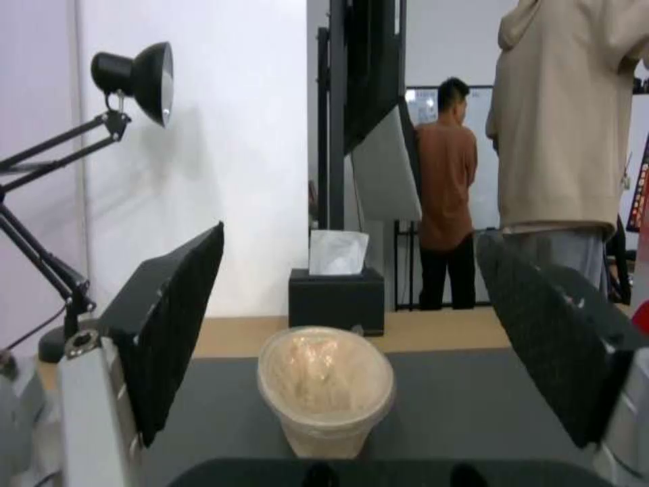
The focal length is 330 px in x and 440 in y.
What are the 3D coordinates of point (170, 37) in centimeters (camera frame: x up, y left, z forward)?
(37.4, 37.8, 79.0)

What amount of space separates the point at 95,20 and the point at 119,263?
17.13 inches

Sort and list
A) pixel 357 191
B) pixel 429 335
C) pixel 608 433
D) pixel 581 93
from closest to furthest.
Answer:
pixel 608 433
pixel 429 335
pixel 581 93
pixel 357 191

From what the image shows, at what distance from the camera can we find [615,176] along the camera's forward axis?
1.055 metres

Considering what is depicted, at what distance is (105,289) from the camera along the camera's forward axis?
31.53 inches

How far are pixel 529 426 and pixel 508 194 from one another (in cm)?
103.6

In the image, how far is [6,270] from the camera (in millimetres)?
751

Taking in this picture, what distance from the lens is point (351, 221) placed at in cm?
291.4

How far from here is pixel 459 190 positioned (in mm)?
2365

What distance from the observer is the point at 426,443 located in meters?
0.376

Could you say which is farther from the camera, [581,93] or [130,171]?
[581,93]

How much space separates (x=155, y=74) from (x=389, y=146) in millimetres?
1414

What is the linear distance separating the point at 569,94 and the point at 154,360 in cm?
136.9

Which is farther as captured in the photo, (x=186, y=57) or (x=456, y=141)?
(x=456, y=141)

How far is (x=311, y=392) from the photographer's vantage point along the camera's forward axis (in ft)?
1.390

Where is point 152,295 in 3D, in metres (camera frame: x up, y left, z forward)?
(-0.011, 0.047, 0.089)

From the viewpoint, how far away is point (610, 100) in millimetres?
1057

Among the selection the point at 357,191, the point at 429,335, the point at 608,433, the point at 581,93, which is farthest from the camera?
the point at 357,191

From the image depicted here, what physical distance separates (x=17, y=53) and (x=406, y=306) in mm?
2792

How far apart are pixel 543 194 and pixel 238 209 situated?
1.002 metres

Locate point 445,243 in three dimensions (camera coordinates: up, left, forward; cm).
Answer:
(0.1, -89.1, 245.3)

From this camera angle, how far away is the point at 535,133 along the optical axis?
3.720 ft

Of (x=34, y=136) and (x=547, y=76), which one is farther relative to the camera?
(x=547, y=76)
